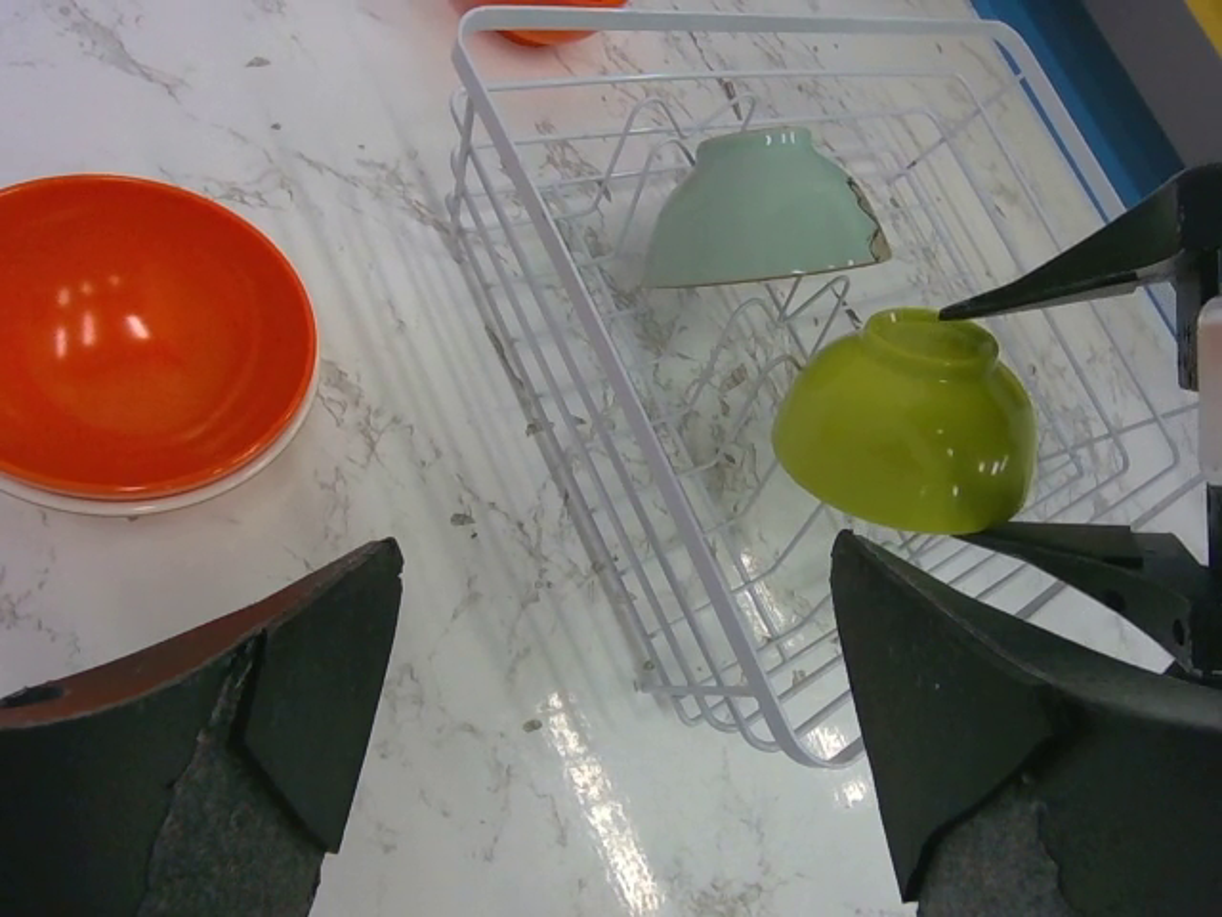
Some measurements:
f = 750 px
Q1. Which half of the photo would a careless crop have to discard to lose the lime green bowl @ (905, 428), left or right?
A1. Right.

Q2. With the gripper at the image centre, which of its sides is less likely to bump the lime green bowl @ (905, 428), right or left?
A2. Left.

